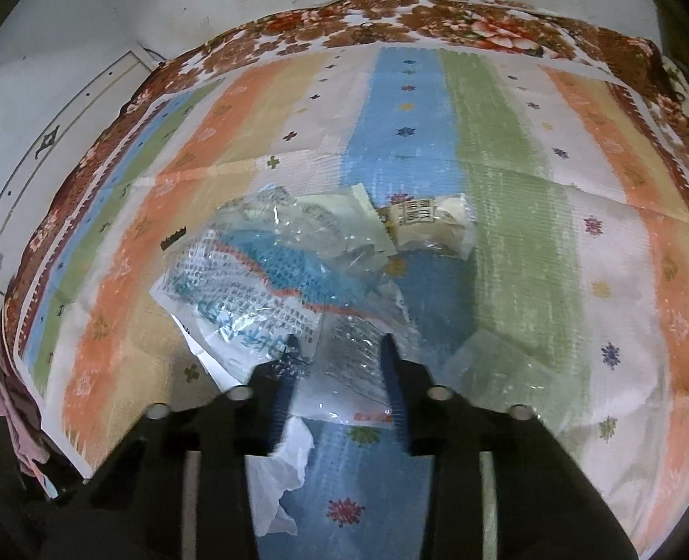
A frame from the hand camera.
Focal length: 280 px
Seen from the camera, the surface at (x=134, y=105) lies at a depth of 65.7 centimeters.
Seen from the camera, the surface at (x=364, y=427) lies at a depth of 15.8 centimeters.
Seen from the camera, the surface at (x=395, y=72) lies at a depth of 35.4 centimeters.
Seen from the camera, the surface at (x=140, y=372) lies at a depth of 20.5 centimeters.
